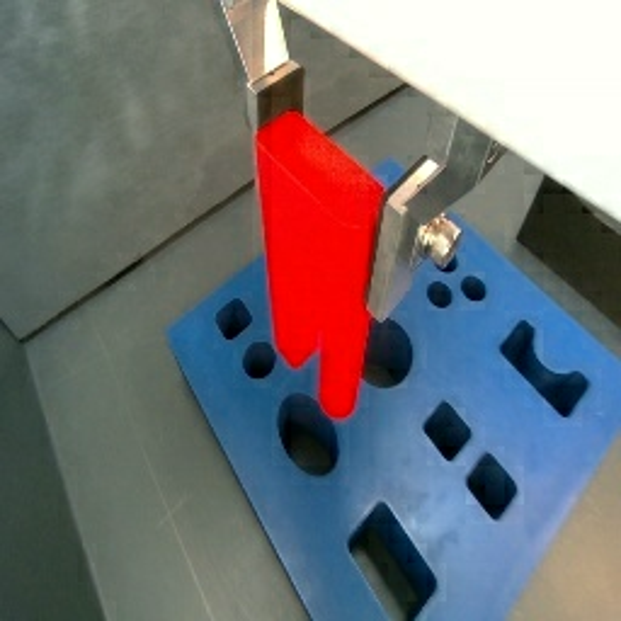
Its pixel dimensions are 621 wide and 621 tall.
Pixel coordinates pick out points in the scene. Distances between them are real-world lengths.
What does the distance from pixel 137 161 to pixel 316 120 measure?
196 mm

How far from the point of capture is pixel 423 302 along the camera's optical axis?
275mm

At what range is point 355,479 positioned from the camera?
22.0cm

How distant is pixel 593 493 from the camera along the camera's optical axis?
10.26 inches

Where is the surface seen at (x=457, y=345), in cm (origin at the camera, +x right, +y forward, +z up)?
(10.5, 25.8, -1.7)

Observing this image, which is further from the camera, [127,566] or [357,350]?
[127,566]

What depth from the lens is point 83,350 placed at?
1.060 feet

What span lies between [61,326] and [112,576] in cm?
17.5

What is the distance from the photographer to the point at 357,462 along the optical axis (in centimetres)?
22.5

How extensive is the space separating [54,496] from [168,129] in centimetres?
25.3

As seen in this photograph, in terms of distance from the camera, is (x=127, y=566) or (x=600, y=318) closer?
(x=127, y=566)

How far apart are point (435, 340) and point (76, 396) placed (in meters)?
0.279

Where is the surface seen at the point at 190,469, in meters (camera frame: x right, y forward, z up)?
(-0.082, 0.276, -0.085)

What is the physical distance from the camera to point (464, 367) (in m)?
0.251

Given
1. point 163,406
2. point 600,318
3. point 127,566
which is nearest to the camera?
point 127,566

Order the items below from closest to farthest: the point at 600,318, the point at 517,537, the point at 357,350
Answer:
the point at 357,350 < the point at 517,537 < the point at 600,318

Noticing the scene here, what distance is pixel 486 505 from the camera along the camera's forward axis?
249mm

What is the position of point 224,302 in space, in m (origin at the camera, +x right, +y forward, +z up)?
(-0.058, 0.281, 0.006)

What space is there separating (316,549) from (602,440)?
0.179m

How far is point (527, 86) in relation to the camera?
61 millimetres

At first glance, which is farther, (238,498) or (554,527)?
(238,498)

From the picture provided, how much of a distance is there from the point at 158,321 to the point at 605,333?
0.383 m

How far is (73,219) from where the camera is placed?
13.18 inches
